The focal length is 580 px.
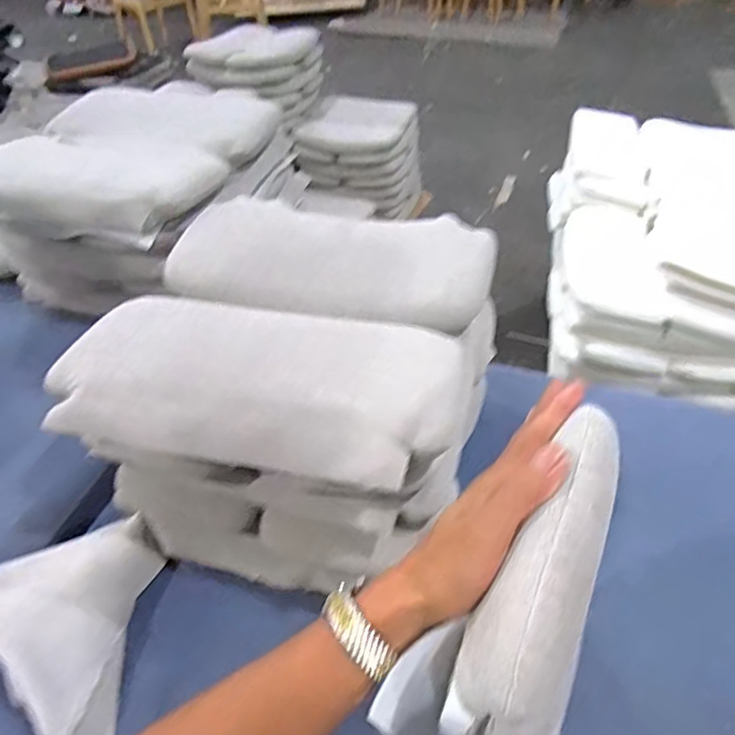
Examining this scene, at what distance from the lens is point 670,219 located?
5.147 ft

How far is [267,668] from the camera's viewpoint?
1.037ft

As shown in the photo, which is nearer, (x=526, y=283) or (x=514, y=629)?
(x=514, y=629)

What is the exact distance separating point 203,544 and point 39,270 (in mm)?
635

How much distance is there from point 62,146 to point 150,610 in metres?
0.809

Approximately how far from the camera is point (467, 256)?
745mm

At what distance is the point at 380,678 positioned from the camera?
0.315 m

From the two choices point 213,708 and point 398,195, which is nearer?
point 213,708

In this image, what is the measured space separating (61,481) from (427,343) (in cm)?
57.2

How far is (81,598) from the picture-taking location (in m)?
0.684

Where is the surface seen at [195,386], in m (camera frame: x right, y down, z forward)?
(-0.176, 0.019, 0.595)

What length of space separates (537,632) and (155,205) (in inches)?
30.85

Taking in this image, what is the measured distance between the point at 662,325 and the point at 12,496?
4.400 ft

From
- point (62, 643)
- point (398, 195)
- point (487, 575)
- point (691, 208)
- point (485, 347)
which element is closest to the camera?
point (487, 575)

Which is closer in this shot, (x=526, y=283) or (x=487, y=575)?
(x=487, y=575)

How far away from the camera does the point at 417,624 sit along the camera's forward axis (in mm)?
319

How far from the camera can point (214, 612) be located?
716 millimetres

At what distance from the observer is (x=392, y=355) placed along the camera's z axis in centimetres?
62.1

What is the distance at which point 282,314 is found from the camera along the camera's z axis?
707mm

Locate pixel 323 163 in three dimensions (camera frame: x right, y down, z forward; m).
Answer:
(-0.172, -0.799, 2.274)

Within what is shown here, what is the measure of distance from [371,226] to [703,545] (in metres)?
0.598

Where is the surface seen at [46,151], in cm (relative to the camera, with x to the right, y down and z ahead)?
(-56.1, -37.8, 101.6)

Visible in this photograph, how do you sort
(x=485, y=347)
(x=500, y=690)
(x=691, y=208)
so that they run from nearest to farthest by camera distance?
1. (x=500, y=690)
2. (x=485, y=347)
3. (x=691, y=208)
